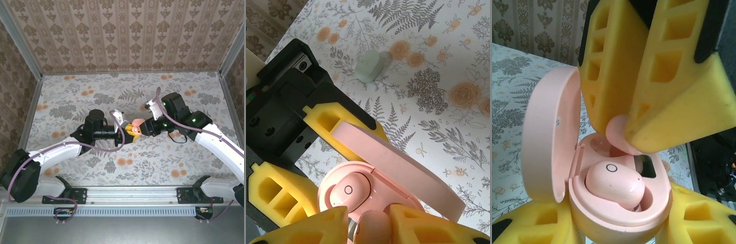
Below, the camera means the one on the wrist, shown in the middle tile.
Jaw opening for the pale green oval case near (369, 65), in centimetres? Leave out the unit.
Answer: 5.8
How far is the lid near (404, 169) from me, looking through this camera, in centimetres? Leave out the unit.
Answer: 8.2
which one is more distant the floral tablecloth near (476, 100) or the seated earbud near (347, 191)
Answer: floral tablecloth
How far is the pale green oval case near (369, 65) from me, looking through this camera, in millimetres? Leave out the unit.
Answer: 385
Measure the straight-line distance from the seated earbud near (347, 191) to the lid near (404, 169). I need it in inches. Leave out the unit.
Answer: 1.3
